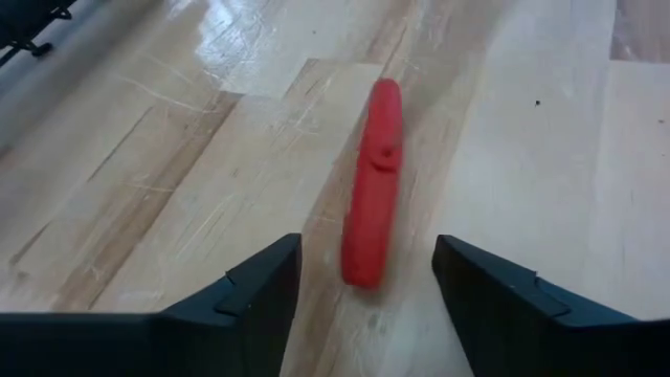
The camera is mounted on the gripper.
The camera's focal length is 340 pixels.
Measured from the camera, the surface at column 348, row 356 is 10.3 centimeters away.
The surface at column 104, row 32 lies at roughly 26.0 centimeters from the camera.
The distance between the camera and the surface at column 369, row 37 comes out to 18.1 centimeters.
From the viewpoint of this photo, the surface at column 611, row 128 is 12.2 centimeters away.
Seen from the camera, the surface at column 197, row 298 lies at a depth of 6.5 centimeters.
